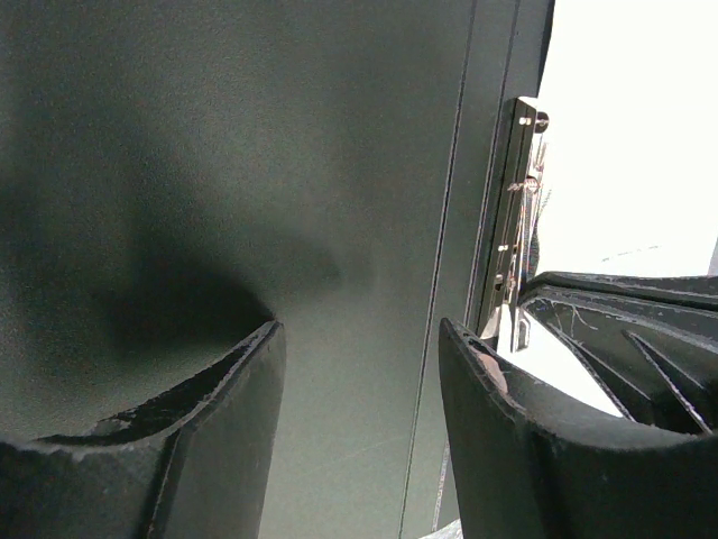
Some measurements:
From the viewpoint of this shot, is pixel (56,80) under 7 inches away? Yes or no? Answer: yes
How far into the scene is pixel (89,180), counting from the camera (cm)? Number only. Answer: 11.1
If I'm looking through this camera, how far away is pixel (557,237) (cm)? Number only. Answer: 21.8
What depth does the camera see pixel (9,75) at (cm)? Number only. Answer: 9.7
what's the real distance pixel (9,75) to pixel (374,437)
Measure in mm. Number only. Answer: 162
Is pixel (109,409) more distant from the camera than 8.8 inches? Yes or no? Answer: no
